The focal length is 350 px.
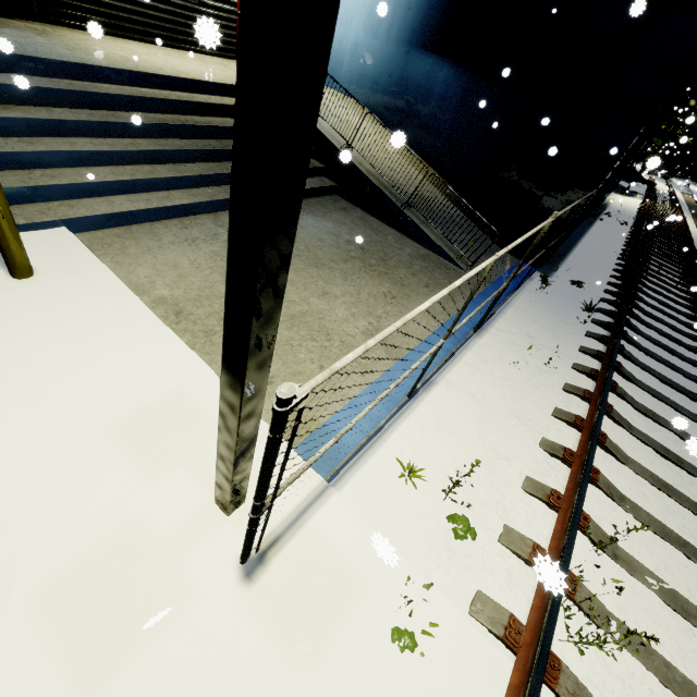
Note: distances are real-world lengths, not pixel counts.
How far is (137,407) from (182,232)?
3624 millimetres

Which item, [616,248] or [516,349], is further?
[616,248]

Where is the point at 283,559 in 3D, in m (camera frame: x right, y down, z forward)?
(-0.50, 1.62, 2.68)

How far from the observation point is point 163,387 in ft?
11.4

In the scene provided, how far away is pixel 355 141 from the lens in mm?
9195

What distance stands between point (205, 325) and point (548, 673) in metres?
4.64

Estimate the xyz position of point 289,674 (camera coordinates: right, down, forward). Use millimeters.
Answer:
(-381, 2093, 2236)

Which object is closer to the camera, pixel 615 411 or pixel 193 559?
pixel 193 559

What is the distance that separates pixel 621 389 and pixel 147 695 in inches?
273

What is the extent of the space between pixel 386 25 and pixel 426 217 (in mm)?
6211

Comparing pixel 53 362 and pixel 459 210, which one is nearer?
pixel 53 362

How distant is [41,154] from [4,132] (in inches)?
21.8

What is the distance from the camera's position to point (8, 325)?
3477 millimetres

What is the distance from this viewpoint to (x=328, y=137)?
28.0ft

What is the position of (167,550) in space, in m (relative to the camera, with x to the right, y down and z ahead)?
(-1.31, 1.46, 2.52)

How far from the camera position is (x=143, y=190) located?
5.81 meters

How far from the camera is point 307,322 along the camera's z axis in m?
5.00

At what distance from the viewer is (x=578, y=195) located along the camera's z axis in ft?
27.5

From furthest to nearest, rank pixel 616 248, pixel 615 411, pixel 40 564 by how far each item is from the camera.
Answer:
1. pixel 616 248
2. pixel 615 411
3. pixel 40 564

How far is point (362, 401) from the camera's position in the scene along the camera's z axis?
4227 millimetres

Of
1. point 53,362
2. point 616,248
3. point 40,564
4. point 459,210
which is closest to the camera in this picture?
point 40,564

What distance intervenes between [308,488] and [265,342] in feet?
6.56

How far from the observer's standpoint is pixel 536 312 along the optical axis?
7383mm
